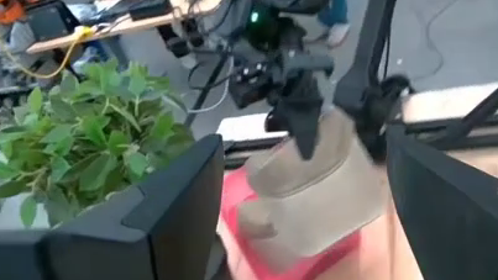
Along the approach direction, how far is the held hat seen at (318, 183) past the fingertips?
346 mm
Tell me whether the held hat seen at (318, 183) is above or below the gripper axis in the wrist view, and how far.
240 mm down
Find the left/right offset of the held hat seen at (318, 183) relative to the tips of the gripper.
49 mm right
